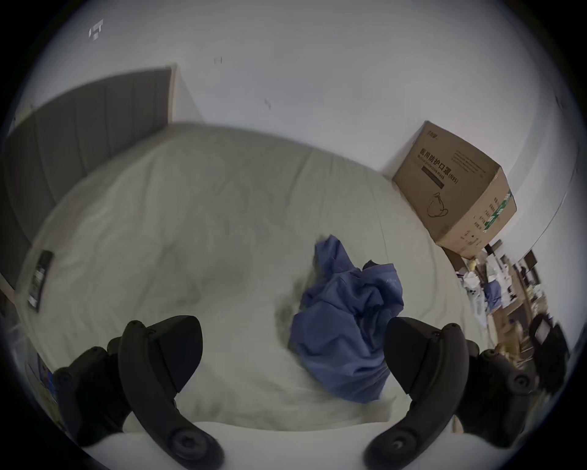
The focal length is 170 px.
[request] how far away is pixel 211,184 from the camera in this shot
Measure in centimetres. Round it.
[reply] 41 centimetres
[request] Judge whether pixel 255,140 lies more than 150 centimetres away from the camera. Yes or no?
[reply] no
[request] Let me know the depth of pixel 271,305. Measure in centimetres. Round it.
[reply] 26 centimetres
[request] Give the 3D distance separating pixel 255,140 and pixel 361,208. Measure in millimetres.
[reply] 561 millimetres
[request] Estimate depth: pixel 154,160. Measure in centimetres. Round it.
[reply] 42 centimetres
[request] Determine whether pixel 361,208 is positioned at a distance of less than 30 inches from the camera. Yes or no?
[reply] yes
